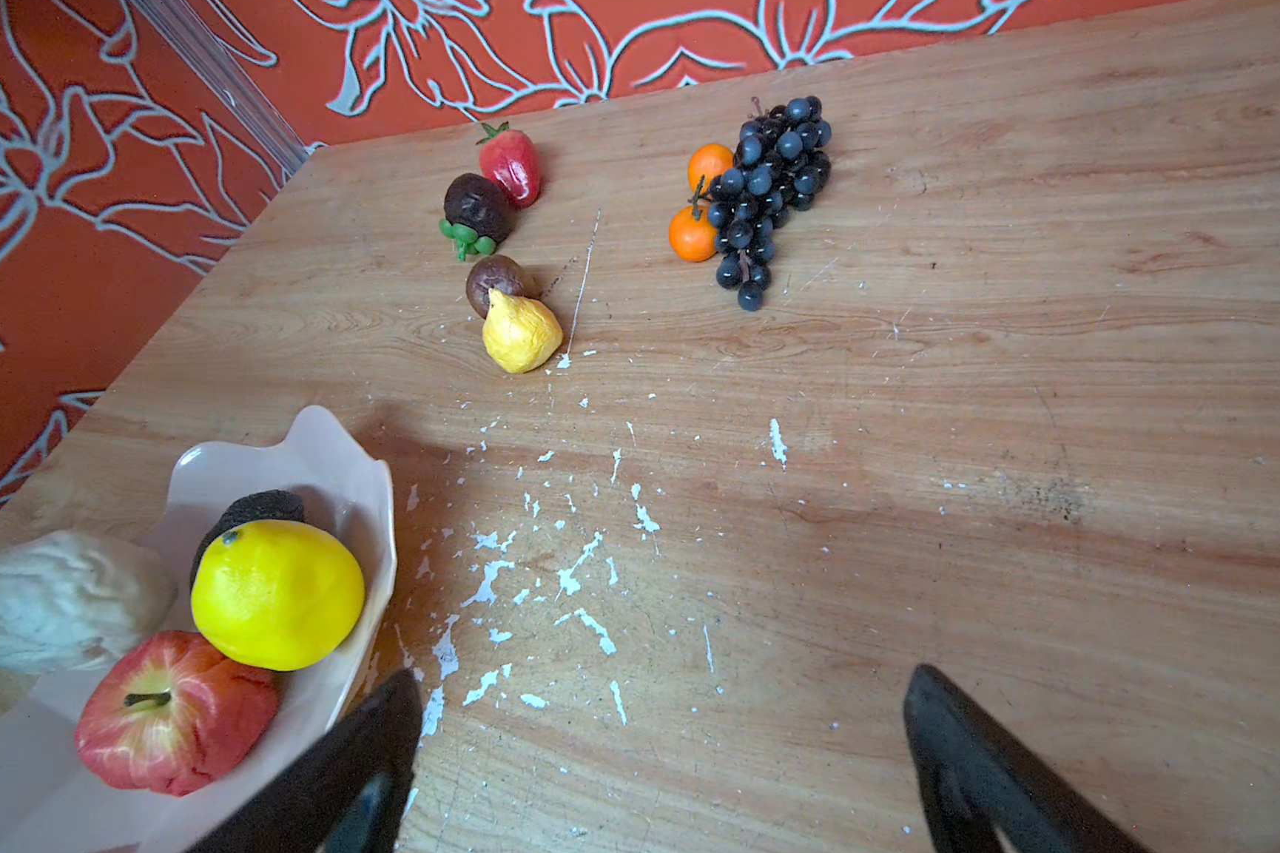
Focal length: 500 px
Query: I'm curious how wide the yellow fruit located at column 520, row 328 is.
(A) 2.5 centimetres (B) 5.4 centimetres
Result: B
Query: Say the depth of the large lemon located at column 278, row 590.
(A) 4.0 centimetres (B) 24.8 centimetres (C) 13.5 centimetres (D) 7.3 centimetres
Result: B
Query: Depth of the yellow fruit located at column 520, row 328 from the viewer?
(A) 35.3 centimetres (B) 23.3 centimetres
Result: A
